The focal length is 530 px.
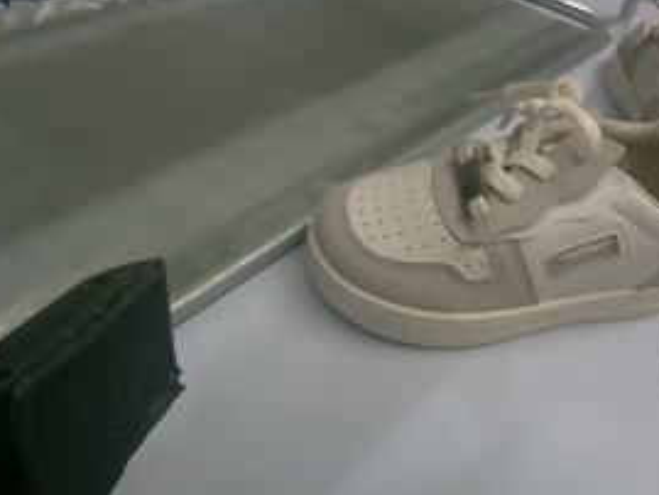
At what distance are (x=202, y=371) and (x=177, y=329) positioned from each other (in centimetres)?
2.1

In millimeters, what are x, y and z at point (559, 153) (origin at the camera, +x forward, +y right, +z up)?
(174, 77, 32)

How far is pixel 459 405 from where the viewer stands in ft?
0.586

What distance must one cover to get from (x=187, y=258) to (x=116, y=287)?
0.139 m

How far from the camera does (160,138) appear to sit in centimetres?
27.5

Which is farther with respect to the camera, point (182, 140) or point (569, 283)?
point (182, 140)

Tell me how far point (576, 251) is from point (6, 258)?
0.213 m

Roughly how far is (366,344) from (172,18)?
0.280 m

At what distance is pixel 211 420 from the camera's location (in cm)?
17.4

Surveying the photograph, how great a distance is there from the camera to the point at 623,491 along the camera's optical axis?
0.518ft

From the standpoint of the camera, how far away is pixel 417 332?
18.6cm

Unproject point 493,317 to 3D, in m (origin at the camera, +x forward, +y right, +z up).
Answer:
(0.183, 0.058, -0.025)

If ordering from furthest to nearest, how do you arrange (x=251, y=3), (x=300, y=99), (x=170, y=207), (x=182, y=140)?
1. (x=251, y=3)
2. (x=300, y=99)
3. (x=182, y=140)
4. (x=170, y=207)

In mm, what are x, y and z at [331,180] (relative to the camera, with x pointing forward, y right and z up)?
(256, 2, 32)

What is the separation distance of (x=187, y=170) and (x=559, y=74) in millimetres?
250

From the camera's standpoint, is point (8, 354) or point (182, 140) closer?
point (8, 354)

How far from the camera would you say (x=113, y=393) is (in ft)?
0.247

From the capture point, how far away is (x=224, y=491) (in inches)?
6.23

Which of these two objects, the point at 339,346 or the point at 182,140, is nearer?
the point at 339,346

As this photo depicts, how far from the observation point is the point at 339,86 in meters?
0.317

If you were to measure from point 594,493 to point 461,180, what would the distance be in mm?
112

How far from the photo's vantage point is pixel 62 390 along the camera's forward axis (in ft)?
0.216

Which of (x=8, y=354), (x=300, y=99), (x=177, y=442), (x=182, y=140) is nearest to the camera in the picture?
(x=8, y=354)
